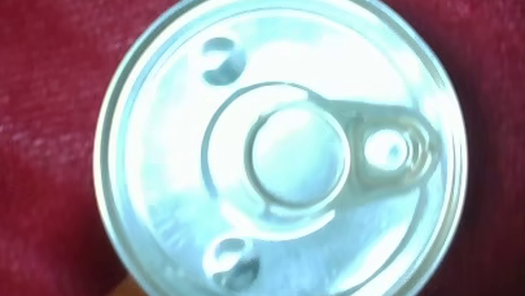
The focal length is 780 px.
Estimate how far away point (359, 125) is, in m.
0.14
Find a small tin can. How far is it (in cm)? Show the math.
Pixel: (280, 139)
Edges: (148, 29), (413, 295)
Size in the image = √((413 - 148)² + (295 - 29)²) = 375 px
Actual size ≈ 6.7 cm
Depth = focal length × actual size / size in the image = 780 × 6.7 / 375 = 13.9 cm
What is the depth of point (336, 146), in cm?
14.2
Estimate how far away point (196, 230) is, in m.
0.14
